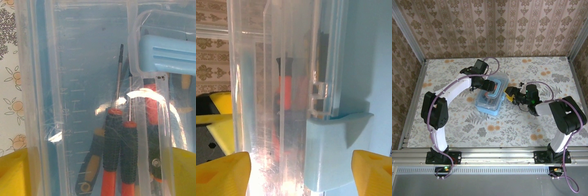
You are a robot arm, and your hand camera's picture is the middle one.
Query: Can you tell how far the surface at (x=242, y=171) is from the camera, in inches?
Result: About 3.3 inches from the camera.
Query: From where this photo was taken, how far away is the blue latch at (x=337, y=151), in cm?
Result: 9.8 centimetres from the camera.
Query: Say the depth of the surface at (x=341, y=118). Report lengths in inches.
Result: 3.9 inches or so.
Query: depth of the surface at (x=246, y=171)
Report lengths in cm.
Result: Close to 8.9 centimetres.
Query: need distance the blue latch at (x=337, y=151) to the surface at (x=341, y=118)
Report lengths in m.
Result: About 0.020 metres apart.
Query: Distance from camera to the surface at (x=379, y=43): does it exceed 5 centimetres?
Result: yes
